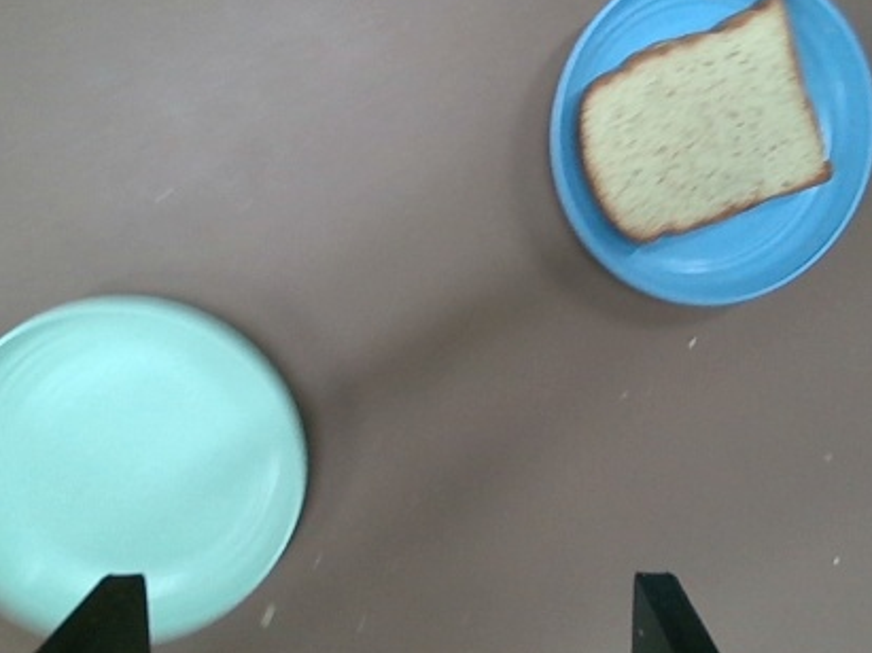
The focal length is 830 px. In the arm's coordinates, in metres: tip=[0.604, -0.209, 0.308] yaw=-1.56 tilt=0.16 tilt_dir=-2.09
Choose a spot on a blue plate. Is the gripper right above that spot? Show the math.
Blue plate: pixel (739, 259)
Going straight down, the gripper lands at: (350, 295)
Gap right in the picture ~ 0.233 m
Gap up in the picture ~ 0.014 m
Picture right, in the arm's axes = (cos(yaw), sin(yaw)) = (cos(-1.56), sin(-1.56)) = (0.011, -1.000)
Picture up, in the arm's axes = (-sin(yaw), cos(yaw)) = (1.000, 0.011)
Move = gap right * picture right + gap up * picture up = 0.233 * (0.011, -1.000) + 0.014 * (1.000, 0.011) = (0.017, -0.233) m
Goal = tip + move = (0.604, -0.209) + (0.017, -0.233) = (0.621, -0.442) m
Distance to move = sqrt(0.017**2 + (-0.233)**2) = 0.234 m
Lined up (within 0.02 m)? 0.234 >= 0.02, so no
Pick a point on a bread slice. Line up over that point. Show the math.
Bread slice: pixel (701, 132)
Going straight down, the gripper lands at: (350, 295)
Gap right in the picture ~ 0.200 m
Gap up in the picture ~ 0.091 m
Picture right, in the arm's axes = (cos(yaw), sin(yaw)) = (cos(-1.56), sin(-1.56)) = (0.011, -1.000)
Picture up, in the arm's axes = (-sin(yaw), cos(yaw)) = (1.000, 0.011)
Move = gap right * picture right + gap up * picture up = 0.200 * (0.011, -1.000) + 0.091 * (1.000, 0.011) = (0.093, -0.199) m
Goal = tip + move = (0.604, -0.209) + (0.093, -0.199) = (0.697, -0.408) m
Distance to move = sqrt(0.093**2 + (-0.199)**2) = 0.220 m
Already lined up (within 0.02 m)? 0.220 >= 0.02, so no
